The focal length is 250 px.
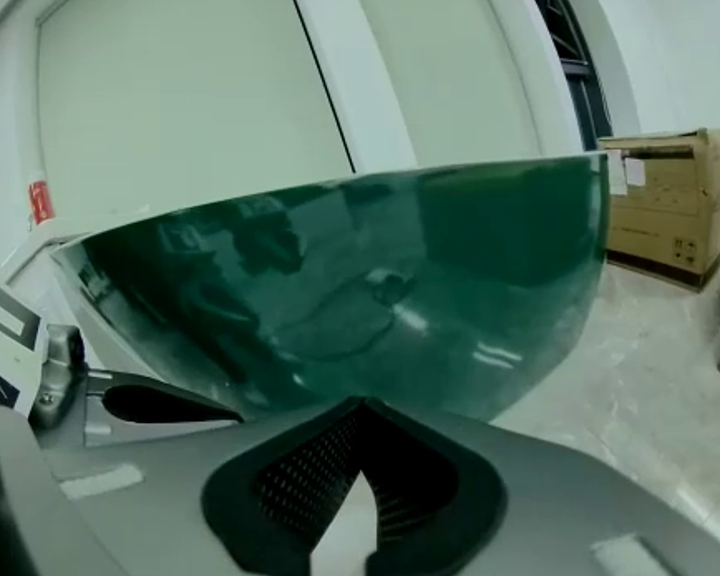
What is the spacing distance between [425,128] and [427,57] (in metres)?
0.342

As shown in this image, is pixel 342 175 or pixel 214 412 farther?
pixel 342 175

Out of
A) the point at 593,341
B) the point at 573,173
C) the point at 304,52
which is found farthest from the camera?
the point at 304,52

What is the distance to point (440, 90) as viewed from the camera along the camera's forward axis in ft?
2.859

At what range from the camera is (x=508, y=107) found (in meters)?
0.918

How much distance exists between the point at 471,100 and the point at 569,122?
48.3 cm

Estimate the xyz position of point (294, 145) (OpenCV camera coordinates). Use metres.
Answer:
(-0.265, -0.566, 0.899)

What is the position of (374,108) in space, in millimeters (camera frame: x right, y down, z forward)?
(45, -630, 762)

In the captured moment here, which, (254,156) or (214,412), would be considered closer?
(214,412)

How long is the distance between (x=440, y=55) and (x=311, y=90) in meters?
0.596

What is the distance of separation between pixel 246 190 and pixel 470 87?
3.551 ft

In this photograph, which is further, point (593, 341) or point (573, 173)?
point (593, 341)

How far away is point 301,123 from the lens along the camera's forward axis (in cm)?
87.6

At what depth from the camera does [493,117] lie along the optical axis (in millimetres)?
928

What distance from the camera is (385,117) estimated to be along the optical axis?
0.774 metres

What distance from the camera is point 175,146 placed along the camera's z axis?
0.820 meters

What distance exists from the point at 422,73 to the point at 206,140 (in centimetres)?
94.1

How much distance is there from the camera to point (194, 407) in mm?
155

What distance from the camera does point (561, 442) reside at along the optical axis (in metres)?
0.377

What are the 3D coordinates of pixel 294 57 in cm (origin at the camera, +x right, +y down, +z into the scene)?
(-28.0, -94.0, 78.4)

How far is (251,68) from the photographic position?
77.2 centimetres

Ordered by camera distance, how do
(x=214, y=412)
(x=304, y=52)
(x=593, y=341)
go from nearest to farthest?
(x=214, y=412)
(x=593, y=341)
(x=304, y=52)

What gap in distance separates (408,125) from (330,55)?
0.409m
